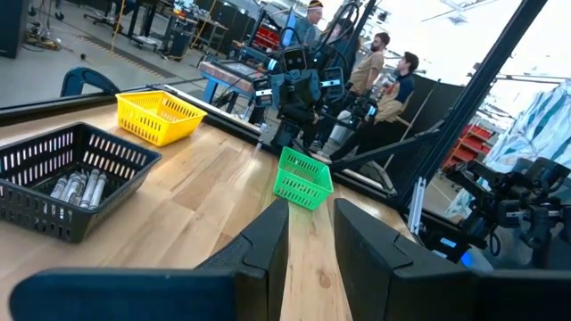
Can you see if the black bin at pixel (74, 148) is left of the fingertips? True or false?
true

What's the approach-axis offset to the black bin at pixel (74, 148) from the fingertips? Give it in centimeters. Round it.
25 cm

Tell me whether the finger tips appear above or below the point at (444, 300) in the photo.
above

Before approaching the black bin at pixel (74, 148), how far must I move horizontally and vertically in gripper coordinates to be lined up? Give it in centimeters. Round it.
left 28 cm; down 5 cm

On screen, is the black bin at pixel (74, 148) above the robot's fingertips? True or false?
true

